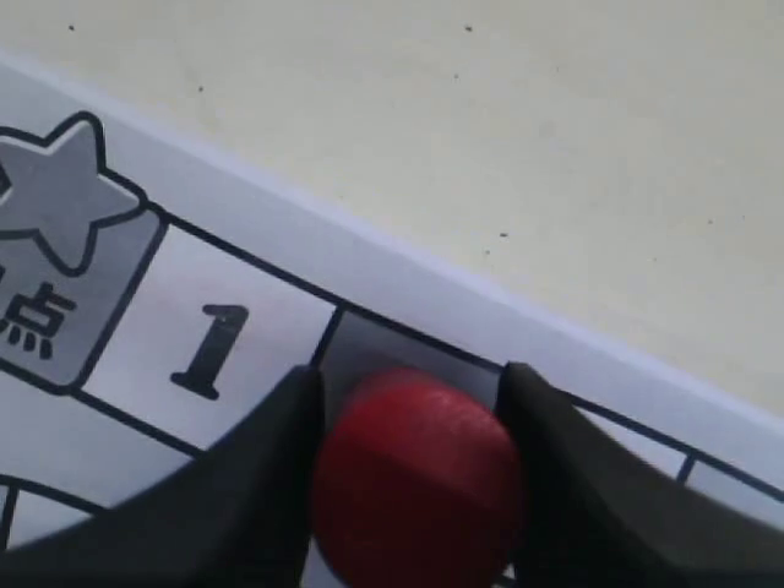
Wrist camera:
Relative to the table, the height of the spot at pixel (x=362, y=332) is zero centimetres.
